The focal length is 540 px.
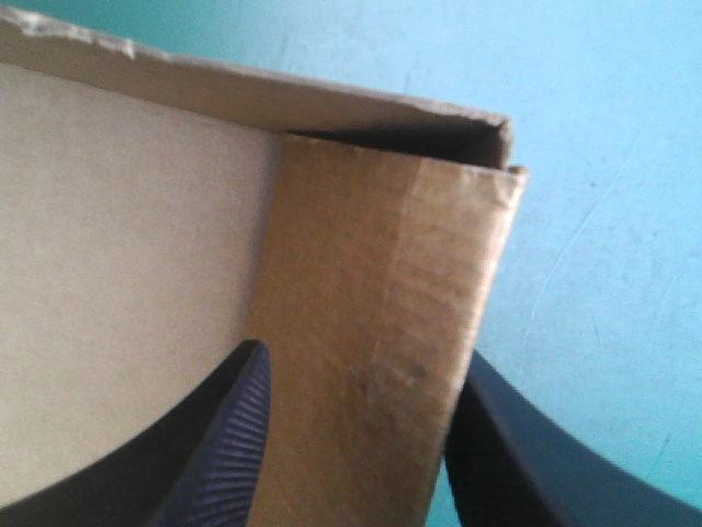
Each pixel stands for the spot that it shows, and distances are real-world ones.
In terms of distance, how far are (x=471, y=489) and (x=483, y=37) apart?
0.505 feet

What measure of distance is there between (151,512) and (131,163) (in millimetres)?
151

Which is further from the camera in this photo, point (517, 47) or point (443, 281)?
point (517, 47)

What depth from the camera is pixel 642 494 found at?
2.65 inches

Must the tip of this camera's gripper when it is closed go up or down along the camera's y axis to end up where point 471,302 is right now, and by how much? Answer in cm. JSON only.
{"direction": "up", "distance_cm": 2.2}

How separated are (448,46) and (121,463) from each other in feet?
0.56

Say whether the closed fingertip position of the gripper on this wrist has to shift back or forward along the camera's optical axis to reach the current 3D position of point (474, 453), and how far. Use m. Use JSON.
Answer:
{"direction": "back", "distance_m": 0.027}

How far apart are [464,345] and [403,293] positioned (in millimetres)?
18

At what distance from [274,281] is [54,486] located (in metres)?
0.11

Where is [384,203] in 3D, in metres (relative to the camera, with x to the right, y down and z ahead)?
(0.007, -0.007, 0.113)

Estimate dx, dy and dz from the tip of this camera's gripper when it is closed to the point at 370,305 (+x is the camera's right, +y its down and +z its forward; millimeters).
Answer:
(3, -18, -9)

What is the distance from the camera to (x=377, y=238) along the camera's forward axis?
0.11 meters

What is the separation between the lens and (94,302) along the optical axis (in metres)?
0.20

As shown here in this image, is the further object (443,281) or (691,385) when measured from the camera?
(691,385)

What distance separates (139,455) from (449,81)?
0.533 ft

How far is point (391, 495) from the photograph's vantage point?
0.10 meters

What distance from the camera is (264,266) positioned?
0.19m

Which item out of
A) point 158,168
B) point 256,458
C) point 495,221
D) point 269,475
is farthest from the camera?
point 158,168

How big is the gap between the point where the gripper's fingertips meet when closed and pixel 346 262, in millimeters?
27

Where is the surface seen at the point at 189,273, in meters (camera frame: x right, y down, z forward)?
(-0.058, 0.013, 0.197)

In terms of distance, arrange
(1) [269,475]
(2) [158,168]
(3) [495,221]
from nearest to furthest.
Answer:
1. (3) [495,221]
2. (1) [269,475]
3. (2) [158,168]

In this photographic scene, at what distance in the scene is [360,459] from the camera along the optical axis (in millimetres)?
111

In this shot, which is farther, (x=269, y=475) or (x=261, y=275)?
(x=261, y=275)

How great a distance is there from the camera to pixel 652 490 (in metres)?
0.07

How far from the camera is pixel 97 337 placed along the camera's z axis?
197 millimetres

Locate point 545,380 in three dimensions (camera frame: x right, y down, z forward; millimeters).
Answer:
(77, 56, 214)

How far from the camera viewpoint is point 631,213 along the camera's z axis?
20.7cm
